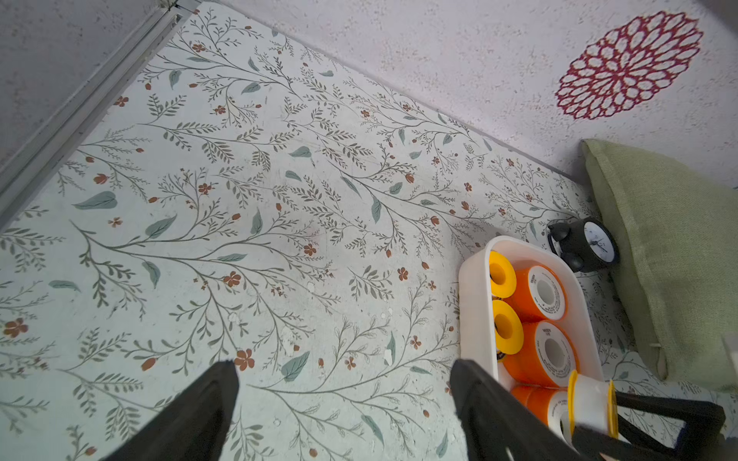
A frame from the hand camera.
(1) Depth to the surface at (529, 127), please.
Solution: It's 0.530 metres away.
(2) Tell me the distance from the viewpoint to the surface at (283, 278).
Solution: Maybe 0.287 metres.
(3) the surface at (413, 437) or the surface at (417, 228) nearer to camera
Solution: The closer one is the surface at (413, 437).
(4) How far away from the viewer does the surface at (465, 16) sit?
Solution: The camera is 0.394 metres from the surface at (465, 16).
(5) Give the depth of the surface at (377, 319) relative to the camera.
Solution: Estimated at 0.303 metres.
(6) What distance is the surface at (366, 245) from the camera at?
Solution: About 0.335 metres.
